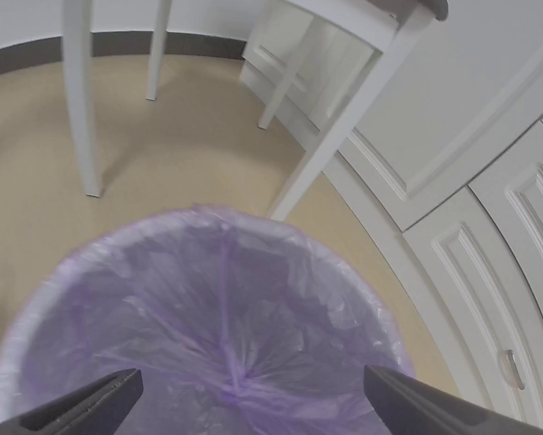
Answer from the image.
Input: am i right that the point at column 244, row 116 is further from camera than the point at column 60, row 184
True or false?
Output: true
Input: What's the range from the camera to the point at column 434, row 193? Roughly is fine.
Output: 455 millimetres
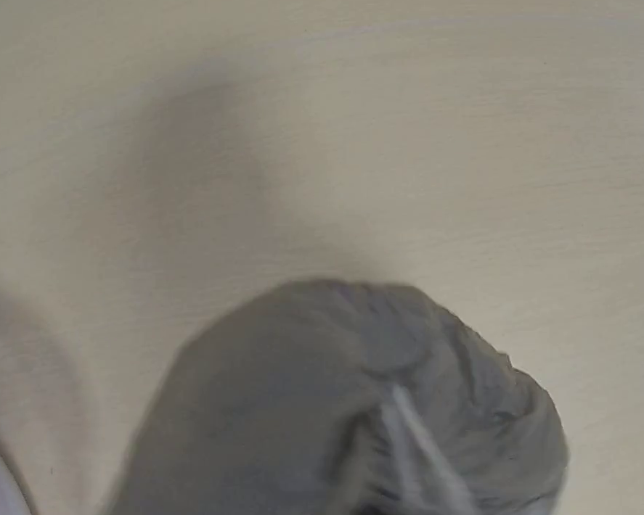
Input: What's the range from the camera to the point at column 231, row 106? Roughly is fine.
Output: 216 millimetres
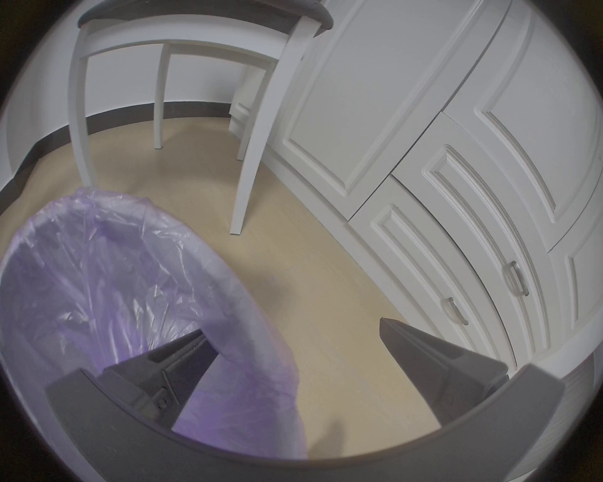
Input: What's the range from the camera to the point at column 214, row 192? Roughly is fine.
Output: 430 millimetres
